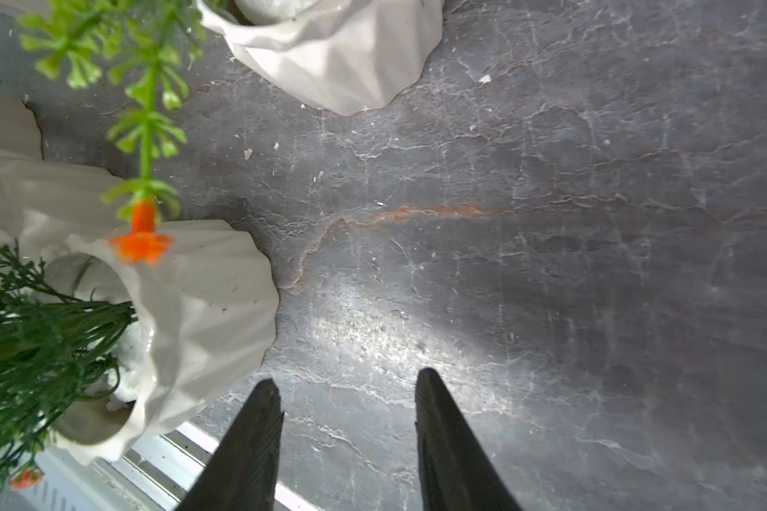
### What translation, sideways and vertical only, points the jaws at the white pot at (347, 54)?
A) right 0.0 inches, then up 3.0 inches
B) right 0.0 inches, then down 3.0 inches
A)

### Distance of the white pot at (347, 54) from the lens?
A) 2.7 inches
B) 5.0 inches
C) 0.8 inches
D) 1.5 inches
B)

